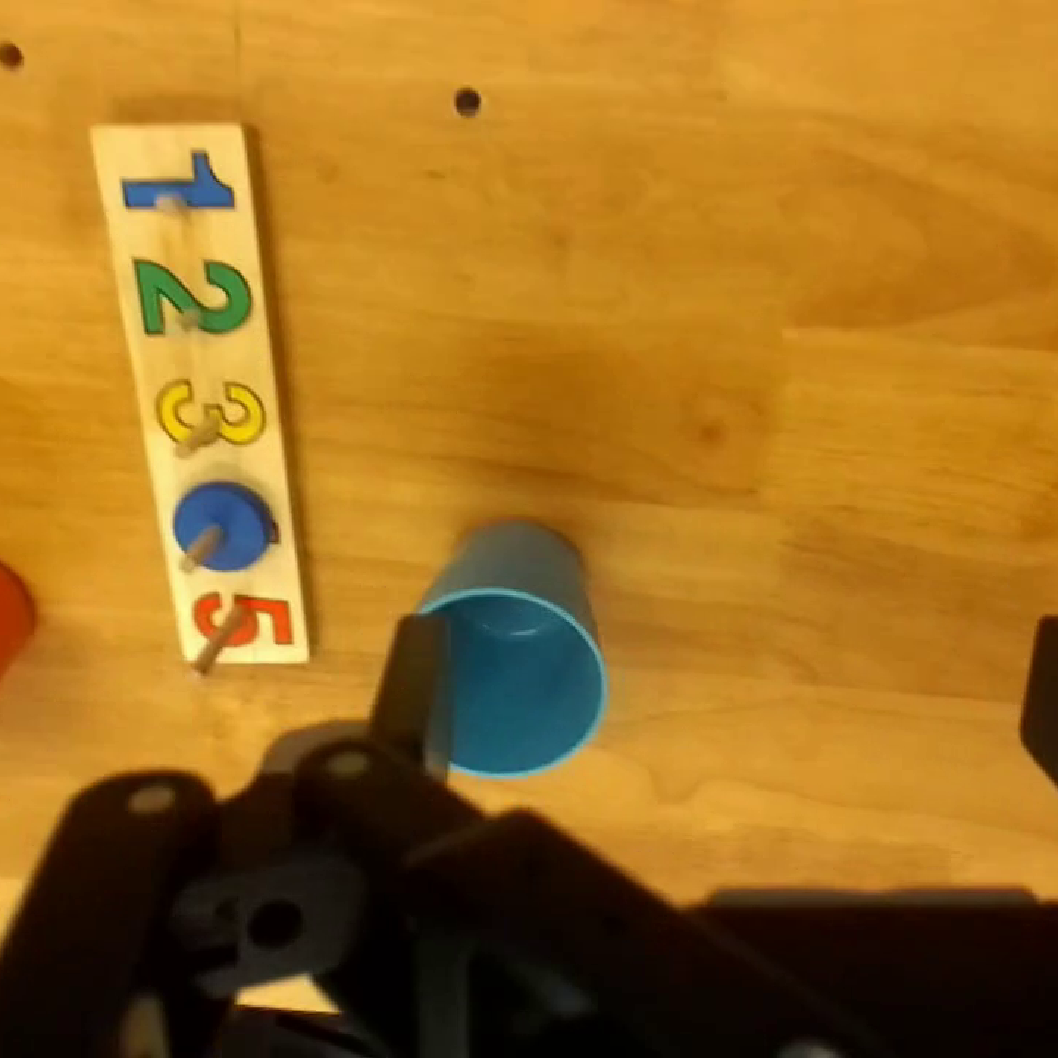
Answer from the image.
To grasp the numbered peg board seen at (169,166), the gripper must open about 5.4 cm.
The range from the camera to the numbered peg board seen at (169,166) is 37.8 cm.
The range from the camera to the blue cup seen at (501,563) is 38.7 cm.
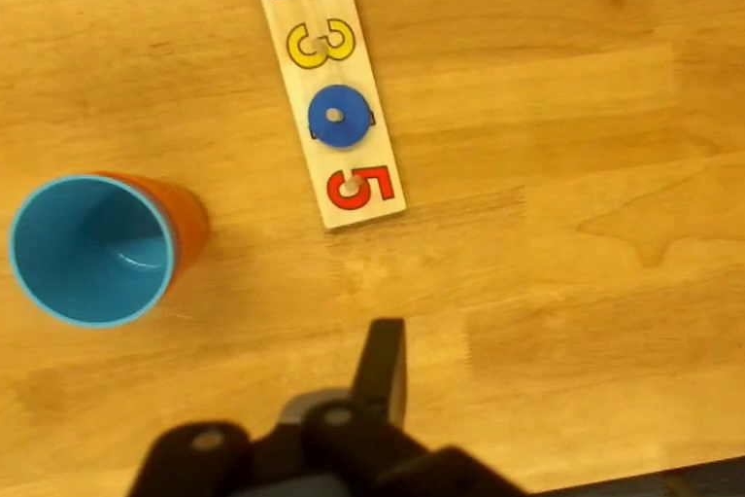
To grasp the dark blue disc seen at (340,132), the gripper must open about 3.9 cm.
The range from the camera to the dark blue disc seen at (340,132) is 44.6 cm.
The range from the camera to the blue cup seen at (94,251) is 42.8 cm.
